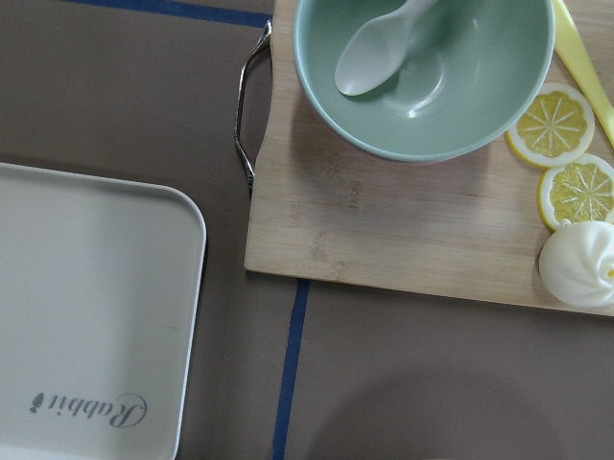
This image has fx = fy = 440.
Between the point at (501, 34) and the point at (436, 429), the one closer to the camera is the point at (501, 34).
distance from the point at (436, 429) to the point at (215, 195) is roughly 23.9 centimeters
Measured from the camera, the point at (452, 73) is 28.1 centimeters away.
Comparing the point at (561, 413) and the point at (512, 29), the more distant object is the point at (561, 413).
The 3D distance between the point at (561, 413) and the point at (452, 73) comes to 26.0 centimeters.
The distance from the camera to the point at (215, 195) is 32.5 centimeters.
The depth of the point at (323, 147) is 31.0 centimeters.
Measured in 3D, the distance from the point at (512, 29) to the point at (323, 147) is 13.3 centimeters.
